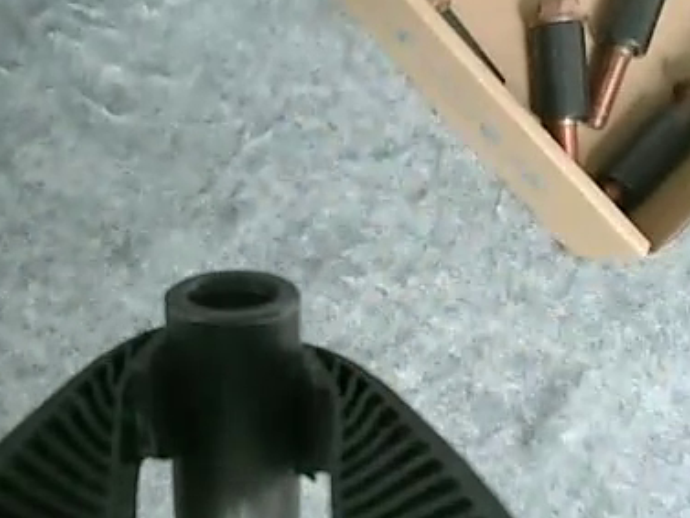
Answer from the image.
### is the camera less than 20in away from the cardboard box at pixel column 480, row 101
yes

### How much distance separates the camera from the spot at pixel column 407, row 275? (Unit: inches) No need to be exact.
roughly 12in

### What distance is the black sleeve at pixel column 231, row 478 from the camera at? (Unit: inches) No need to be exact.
roughly 5in

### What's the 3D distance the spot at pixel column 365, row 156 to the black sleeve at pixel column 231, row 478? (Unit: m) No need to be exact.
roughly 0.20m

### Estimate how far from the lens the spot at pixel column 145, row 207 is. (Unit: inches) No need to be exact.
roughly 11in

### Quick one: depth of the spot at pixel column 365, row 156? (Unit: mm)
roughly 306mm

